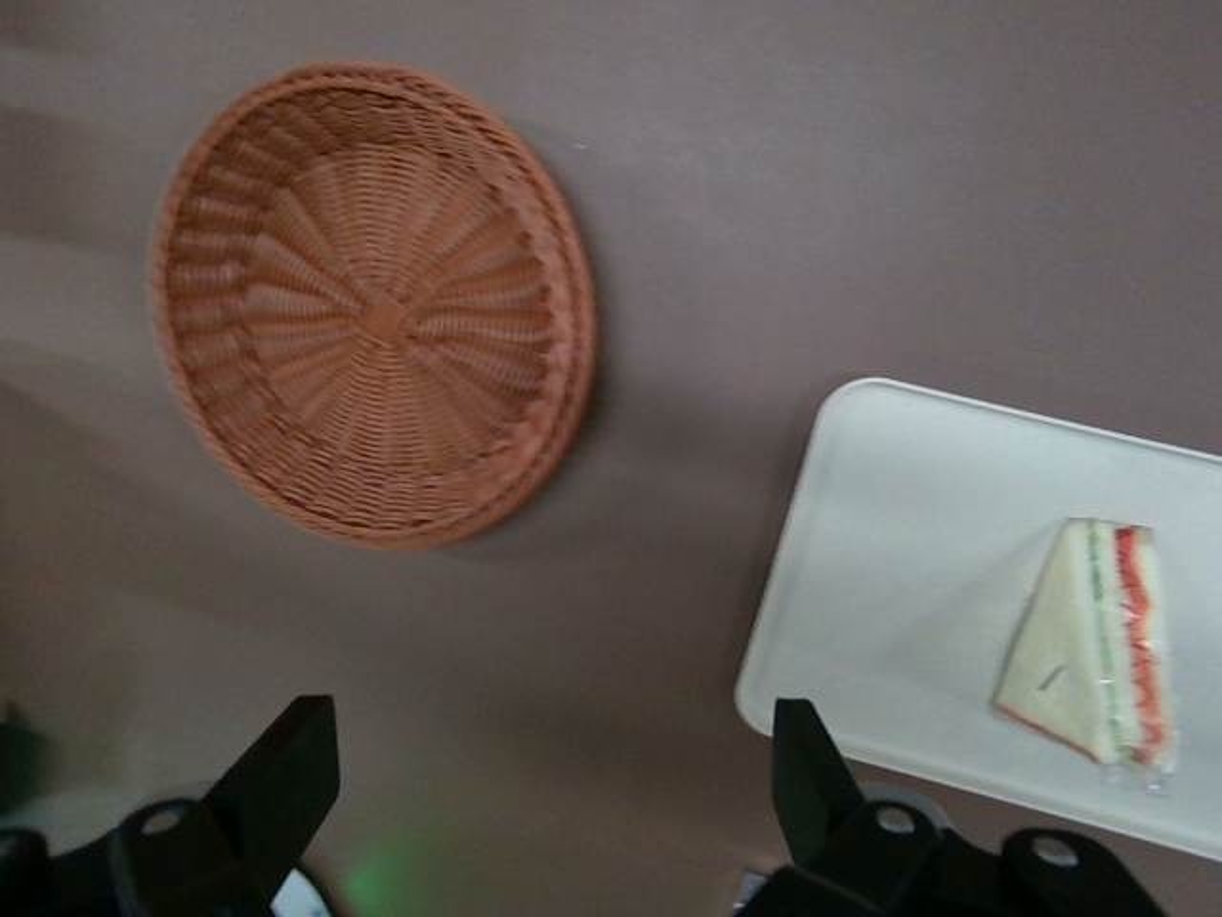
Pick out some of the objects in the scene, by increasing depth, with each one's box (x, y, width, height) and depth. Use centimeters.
- white tray: [737, 378, 485, 482]; 48.0 cm
- brown wicker basket: [151, 63, 445, 483]; 49.1 cm

